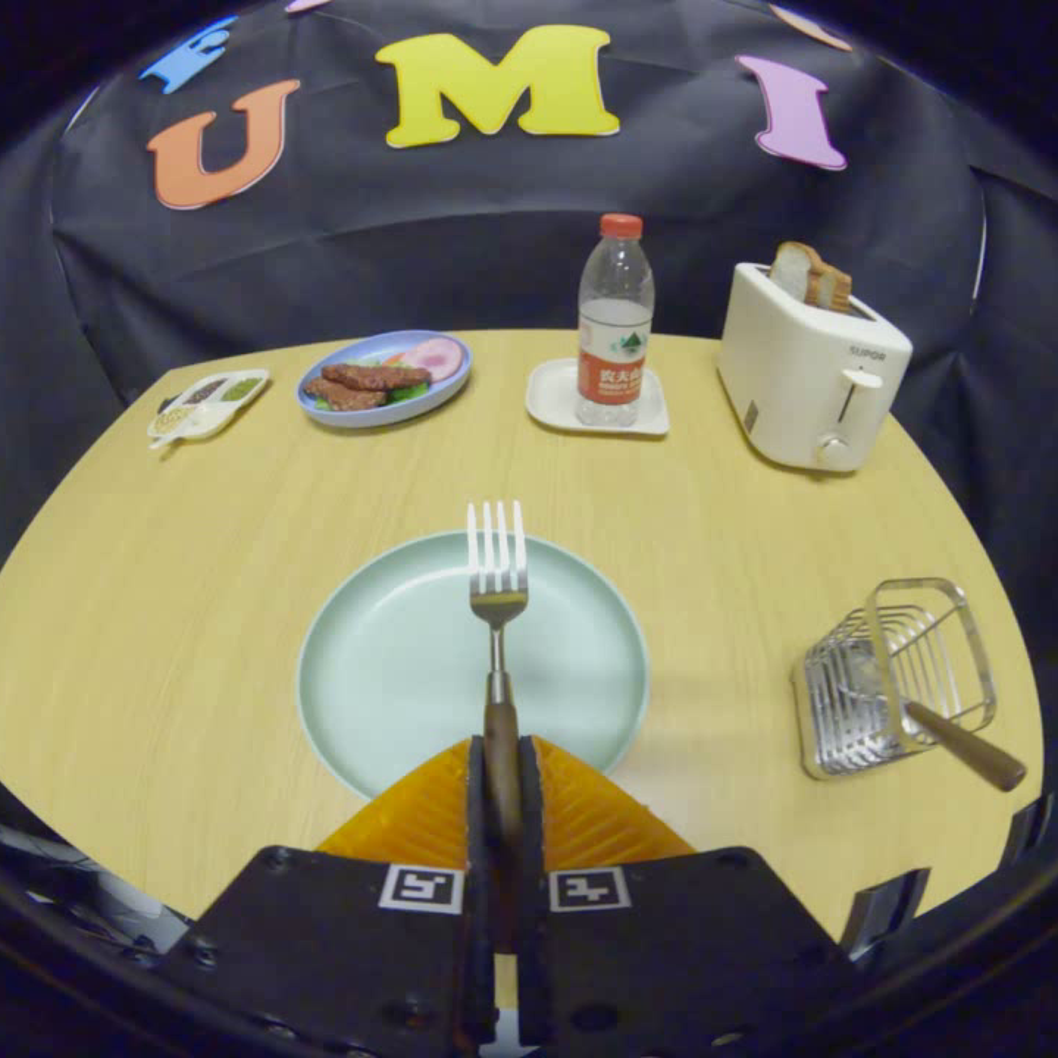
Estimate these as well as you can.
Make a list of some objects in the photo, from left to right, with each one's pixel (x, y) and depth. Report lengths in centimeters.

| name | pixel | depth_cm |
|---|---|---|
| brown sausage | [356, 376] | 47.5 |
| light green plate | [393, 667] | 27.9 |
| plastic water bottle | [616, 290] | 31.5 |
| white toaster | [810, 387] | 31.0 |

